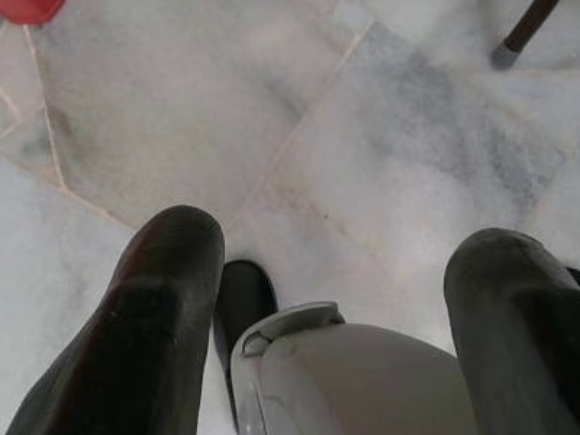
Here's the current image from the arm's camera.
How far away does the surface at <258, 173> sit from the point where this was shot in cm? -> Approximately 64.5 cm.
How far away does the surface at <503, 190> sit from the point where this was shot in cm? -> Approximately 66.2 cm.
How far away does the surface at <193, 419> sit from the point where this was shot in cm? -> Approximately 8.9 cm.
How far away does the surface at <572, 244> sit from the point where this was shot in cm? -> Approximately 66.4 cm.
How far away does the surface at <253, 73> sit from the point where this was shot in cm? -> Approximately 64.9 cm.
